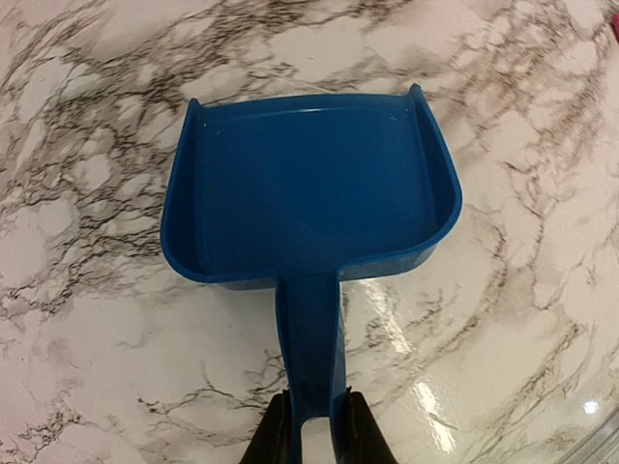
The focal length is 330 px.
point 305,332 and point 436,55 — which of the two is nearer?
point 305,332

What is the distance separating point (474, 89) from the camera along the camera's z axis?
17.5cm

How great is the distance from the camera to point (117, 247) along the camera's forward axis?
0.169 m

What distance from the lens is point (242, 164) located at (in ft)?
0.450

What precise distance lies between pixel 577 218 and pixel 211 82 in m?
0.257

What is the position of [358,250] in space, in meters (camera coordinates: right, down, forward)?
(0.016, 0.005, 0.124)

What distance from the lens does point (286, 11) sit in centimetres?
17.1

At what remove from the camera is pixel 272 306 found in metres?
0.172

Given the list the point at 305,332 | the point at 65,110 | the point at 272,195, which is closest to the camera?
the point at 305,332

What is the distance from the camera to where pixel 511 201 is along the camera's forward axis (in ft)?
0.578

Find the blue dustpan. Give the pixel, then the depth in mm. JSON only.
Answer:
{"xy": [309, 188], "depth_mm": 132}

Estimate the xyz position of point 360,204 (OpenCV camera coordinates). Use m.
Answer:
(0.018, -0.014, 0.129)

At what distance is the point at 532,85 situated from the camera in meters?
0.176

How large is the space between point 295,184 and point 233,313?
83 millimetres

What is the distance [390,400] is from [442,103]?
18.0cm

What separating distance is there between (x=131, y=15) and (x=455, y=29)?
224 millimetres

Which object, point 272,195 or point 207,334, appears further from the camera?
point 207,334

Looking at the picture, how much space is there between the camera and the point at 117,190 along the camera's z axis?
0.169 meters
